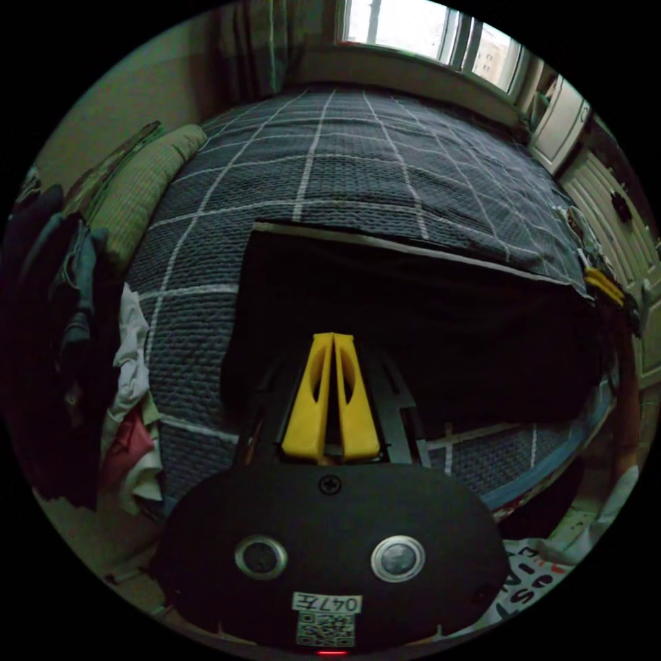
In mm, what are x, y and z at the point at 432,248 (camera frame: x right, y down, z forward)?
(216, -189, 364)

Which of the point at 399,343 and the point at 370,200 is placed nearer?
the point at 399,343

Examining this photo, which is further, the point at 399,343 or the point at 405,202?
the point at 405,202

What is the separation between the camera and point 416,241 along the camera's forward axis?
36.3cm

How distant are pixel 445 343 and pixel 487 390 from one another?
0.139 m

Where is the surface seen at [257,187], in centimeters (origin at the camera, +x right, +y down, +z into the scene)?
(-20.9, -41.8, 42.8)

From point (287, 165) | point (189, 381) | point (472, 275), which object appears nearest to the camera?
point (189, 381)

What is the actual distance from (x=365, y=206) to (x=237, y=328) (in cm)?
40.0

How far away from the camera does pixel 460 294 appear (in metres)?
0.352

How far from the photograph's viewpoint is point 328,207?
0.405 metres

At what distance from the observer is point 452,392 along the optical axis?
30.4cm

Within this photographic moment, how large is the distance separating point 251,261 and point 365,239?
0.229 m

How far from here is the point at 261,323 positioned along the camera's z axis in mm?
320

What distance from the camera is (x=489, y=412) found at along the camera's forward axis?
29.8 centimetres

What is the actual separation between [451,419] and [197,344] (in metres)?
0.481

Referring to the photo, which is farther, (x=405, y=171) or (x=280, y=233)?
(x=405, y=171)

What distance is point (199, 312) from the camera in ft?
1.062

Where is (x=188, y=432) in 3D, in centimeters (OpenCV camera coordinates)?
(-25.4, 17.0, 26.2)

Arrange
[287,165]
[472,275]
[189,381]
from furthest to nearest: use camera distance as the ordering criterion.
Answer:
[287,165]
[472,275]
[189,381]

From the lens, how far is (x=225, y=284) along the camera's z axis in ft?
1.121

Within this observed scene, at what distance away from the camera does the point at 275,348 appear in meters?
0.309

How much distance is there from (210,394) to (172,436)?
0.416 ft

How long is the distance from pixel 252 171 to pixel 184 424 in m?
0.704
